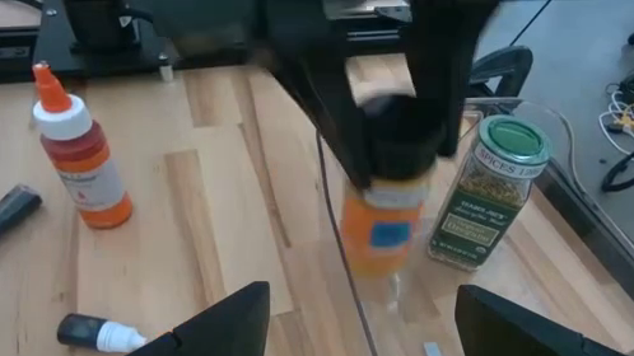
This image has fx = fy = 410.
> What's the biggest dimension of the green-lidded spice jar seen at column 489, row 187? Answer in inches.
It measures roughly 4 inches.
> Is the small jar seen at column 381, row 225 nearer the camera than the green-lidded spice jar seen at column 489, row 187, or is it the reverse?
The small jar is closest.
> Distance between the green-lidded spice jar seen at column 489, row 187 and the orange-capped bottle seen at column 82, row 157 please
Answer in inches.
Close to 10 inches.
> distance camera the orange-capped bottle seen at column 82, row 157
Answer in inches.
Estimated at 10 inches.
